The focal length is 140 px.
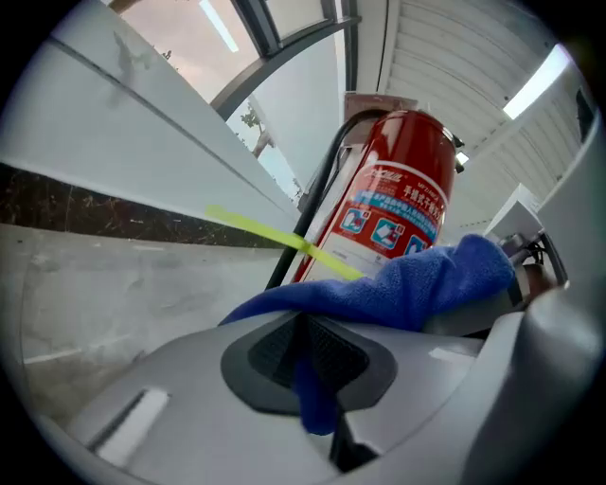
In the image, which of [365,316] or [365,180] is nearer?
[365,316]

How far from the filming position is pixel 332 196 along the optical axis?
117.52 inches

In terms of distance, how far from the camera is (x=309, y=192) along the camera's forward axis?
209.2 centimetres

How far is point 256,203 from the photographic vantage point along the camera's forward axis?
25.54 inches

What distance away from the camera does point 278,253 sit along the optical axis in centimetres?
106.4

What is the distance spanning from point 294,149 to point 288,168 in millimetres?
205

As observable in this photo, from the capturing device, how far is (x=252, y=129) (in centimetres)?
75.6

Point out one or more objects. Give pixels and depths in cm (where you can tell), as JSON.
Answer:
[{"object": "cloth", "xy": [417, 285]}, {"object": "extinguisher", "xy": [398, 200], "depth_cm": 10.1}]

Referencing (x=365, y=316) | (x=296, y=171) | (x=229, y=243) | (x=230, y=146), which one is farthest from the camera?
(x=296, y=171)

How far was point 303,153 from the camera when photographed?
1.485m

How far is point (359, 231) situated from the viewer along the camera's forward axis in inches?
4.32

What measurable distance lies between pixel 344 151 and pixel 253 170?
10.414ft

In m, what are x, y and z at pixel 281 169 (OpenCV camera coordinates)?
(-0.187, -0.686, 1.300)

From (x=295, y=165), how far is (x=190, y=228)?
138.5 centimetres

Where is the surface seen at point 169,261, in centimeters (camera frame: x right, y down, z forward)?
(-31.2, 5.3, 26.5)

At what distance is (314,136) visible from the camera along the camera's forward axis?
1482 mm

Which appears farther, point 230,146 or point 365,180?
point 230,146

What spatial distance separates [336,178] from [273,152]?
229.6 cm
